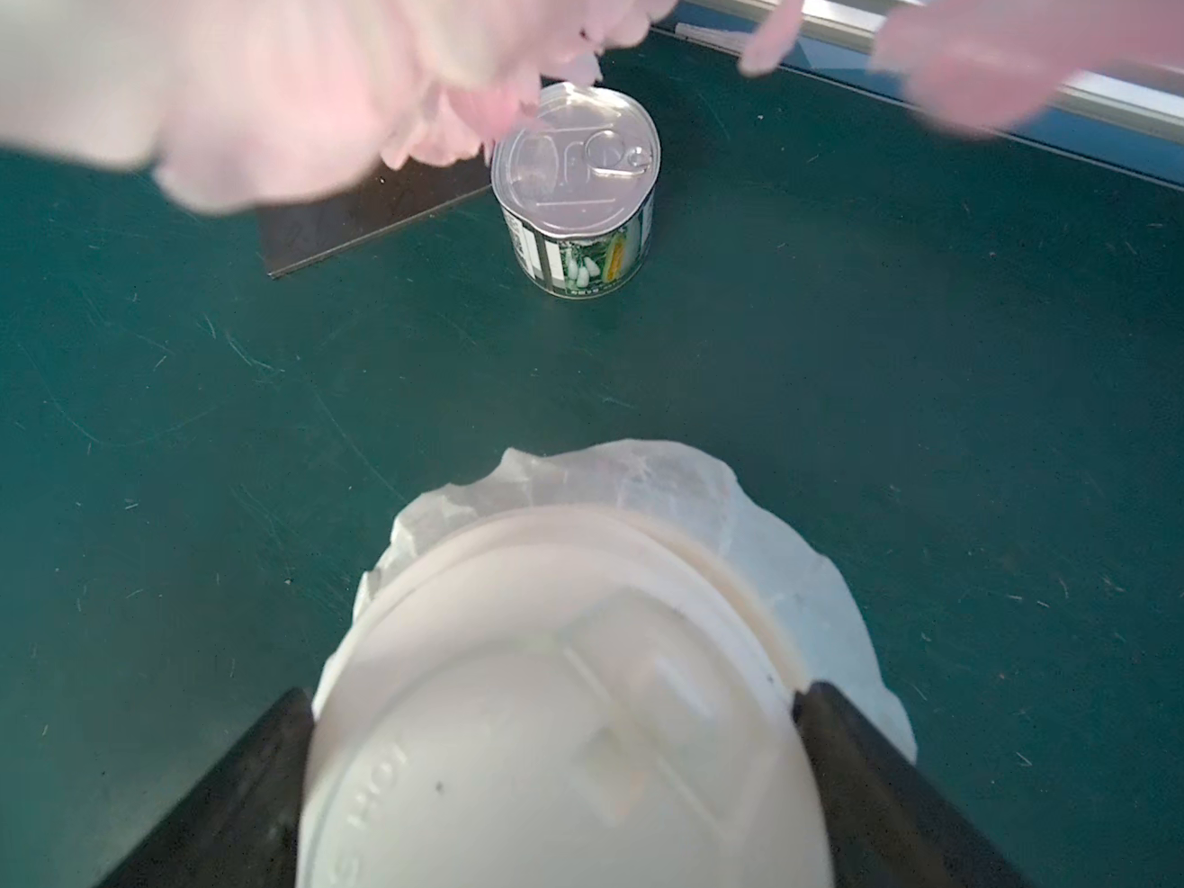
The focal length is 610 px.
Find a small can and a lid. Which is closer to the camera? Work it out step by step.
Small can: pixel (570, 169), depth ~ 27.6 cm
Lid: pixel (558, 788), depth ~ 7.8 cm
Depths: 7.8 < 27.6
Closer: lid
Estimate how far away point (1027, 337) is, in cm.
29.3
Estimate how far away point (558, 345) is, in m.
0.317
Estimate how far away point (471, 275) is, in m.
0.334
